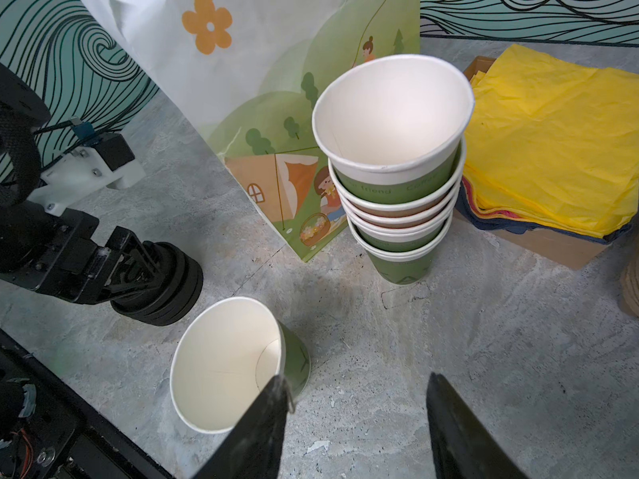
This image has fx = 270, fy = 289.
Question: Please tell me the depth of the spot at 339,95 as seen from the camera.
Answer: Roughly 17.0 centimetres.

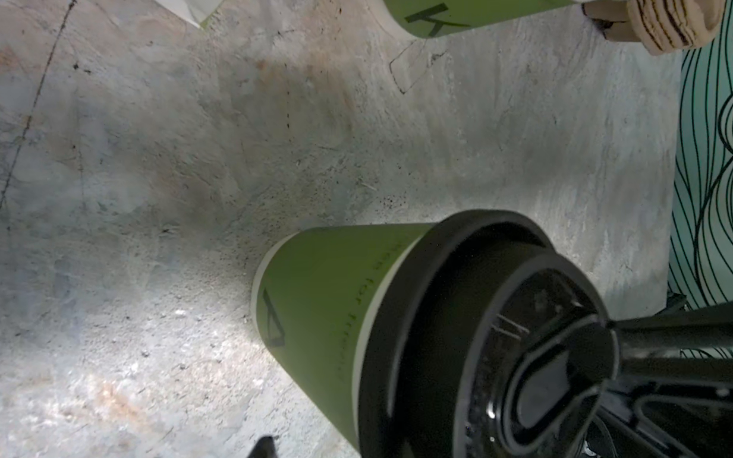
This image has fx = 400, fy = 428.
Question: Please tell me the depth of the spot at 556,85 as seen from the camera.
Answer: Roughly 34.5 centimetres.

